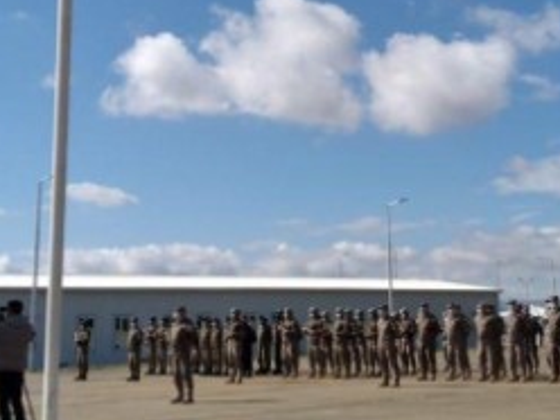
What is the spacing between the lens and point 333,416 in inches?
753

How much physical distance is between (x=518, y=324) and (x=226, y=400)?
8156 millimetres

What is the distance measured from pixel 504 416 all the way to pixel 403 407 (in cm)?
288

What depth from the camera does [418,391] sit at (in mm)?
24793

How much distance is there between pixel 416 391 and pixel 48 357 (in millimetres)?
16937

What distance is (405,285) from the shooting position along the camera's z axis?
75035 mm

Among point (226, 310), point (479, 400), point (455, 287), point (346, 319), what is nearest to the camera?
point (479, 400)

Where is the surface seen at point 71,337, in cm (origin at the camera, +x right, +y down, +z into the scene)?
(-1051, 637, 5845)

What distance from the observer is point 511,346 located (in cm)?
2799

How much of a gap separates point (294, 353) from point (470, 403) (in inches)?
518

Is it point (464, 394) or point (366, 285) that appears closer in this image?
point (464, 394)

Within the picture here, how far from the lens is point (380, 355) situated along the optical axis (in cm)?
2986

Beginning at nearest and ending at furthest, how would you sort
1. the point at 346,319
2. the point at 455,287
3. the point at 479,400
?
1. the point at 479,400
2. the point at 346,319
3. the point at 455,287

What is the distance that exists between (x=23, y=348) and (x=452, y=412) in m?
7.49

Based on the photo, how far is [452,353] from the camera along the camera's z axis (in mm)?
29225

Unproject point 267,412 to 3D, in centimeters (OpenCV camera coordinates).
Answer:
(-20, 357, 2053)

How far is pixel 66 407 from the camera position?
74.8ft

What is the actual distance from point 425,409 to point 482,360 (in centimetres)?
887

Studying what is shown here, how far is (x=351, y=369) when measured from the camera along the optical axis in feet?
106

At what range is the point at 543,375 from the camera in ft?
94.2

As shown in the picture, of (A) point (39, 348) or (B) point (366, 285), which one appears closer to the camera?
(A) point (39, 348)

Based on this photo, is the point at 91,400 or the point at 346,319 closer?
the point at 91,400

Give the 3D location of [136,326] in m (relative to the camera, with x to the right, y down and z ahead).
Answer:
(-4.28, 3.45, 34.56)
